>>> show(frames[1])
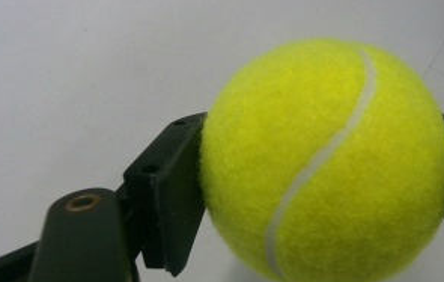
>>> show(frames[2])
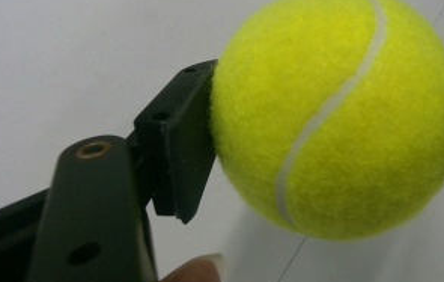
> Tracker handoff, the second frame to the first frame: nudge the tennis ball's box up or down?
Down.
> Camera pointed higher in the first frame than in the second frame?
Yes.
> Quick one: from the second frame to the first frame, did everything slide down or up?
Down.
